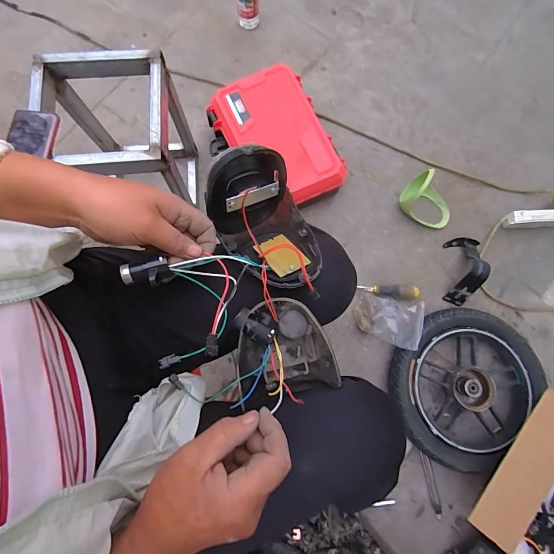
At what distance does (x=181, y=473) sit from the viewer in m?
0.237

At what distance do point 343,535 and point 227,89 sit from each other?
1.080 m

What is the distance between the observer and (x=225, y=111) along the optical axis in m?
0.848

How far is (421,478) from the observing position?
0.737 meters

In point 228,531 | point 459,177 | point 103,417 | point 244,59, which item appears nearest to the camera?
point 228,531

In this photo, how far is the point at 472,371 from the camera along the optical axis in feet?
2.490

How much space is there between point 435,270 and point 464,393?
309mm

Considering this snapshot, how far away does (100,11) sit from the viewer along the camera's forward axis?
1060mm

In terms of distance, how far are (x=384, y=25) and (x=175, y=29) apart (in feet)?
2.239

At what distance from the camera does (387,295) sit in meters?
0.823

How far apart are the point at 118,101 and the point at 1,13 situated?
0.482m

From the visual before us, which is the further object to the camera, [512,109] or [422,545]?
[512,109]

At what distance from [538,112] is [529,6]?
0.349 metres

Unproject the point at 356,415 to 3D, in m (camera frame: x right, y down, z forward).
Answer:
(0.084, 0.146, 0.340)

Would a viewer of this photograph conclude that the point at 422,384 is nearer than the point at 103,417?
No

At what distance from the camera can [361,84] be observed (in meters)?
1.003

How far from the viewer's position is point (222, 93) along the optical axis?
0.837 metres

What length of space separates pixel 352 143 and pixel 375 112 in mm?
121

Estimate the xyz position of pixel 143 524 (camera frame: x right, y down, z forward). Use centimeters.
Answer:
(-9.6, 17.8, 23.1)

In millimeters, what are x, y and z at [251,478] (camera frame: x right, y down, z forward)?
(-18, 144, 229)

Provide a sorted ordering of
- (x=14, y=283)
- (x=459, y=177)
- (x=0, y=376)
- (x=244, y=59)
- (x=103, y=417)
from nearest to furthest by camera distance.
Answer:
1. (x=0, y=376)
2. (x=14, y=283)
3. (x=103, y=417)
4. (x=459, y=177)
5. (x=244, y=59)

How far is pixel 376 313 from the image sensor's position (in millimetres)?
789

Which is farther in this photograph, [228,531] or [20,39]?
[20,39]
